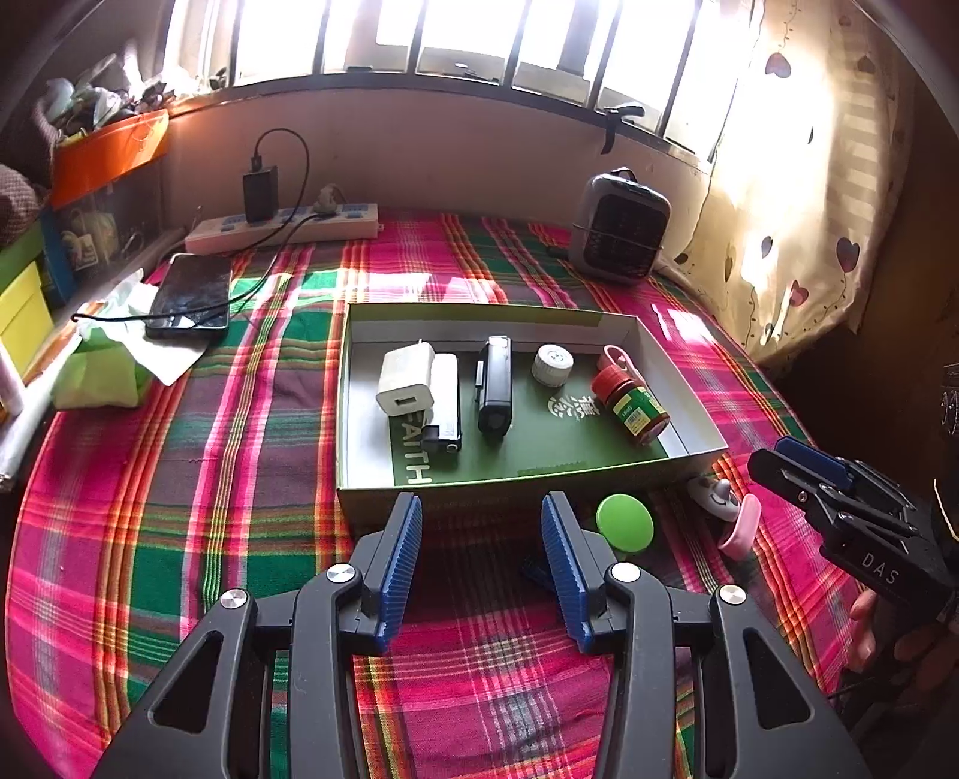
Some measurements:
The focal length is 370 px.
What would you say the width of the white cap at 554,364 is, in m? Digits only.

0.027

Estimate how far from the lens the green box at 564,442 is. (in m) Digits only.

0.233

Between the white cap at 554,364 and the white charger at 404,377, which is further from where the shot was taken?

white cap

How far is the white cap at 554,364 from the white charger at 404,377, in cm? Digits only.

10.7

